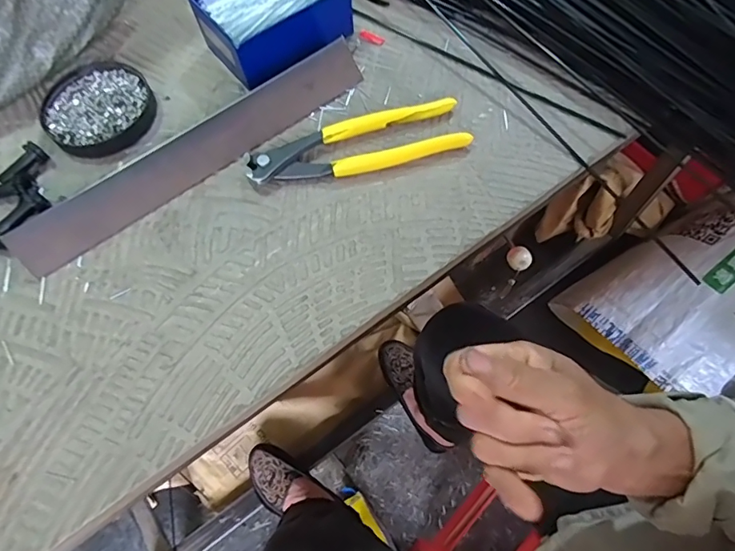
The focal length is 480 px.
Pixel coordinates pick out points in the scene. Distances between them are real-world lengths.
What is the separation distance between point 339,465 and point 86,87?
2.823 feet

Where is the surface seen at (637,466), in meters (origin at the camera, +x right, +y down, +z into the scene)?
(0.148, 0.105, 0.263)

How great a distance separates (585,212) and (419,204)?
823 millimetres

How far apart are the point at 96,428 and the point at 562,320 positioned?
1.01 meters

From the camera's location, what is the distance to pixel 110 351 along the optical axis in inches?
12.16

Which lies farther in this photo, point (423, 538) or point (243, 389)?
point (423, 538)

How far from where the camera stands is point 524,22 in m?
0.39

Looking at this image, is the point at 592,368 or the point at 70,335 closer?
the point at 70,335

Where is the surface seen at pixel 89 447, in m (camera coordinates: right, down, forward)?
(-0.165, 0.102, 0.284)

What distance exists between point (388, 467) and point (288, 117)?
84.5 cm

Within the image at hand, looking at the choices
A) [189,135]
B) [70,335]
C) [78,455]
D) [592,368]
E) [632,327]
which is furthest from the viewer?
[592,368]

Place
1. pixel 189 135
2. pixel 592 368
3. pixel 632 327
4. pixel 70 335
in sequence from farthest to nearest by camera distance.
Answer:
pixel 592 368 > pixel 632 327 > pixel 189 135 > pixel 70 335

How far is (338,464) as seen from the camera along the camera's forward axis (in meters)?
1.02

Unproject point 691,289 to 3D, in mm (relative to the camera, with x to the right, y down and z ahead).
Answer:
(602, 26, 890)

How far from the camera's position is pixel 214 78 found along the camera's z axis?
1.337 feet

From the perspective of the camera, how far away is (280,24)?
38.6cm

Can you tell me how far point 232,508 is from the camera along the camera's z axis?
0.88 meters

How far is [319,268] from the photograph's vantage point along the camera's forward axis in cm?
32.6

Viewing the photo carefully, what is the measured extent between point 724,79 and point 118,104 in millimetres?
451

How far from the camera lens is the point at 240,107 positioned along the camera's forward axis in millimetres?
362

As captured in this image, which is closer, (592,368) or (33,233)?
(33,233)

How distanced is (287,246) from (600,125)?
0.25 metres

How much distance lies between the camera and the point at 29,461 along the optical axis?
28.3 cm
